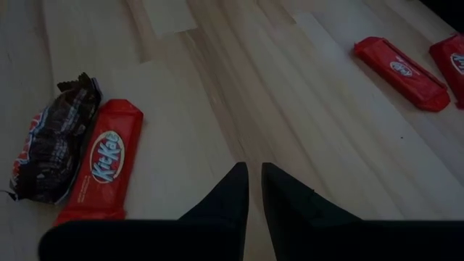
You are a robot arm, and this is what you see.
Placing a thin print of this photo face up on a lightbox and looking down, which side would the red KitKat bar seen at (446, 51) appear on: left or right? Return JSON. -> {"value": "right"}
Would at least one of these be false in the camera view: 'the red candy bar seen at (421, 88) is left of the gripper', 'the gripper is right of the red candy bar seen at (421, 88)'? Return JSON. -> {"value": "yes"}
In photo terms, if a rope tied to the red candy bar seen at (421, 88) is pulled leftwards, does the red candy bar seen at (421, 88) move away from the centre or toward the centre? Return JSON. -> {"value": "toward the centre"}
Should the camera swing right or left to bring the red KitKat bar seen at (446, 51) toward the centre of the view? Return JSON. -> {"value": "right"}
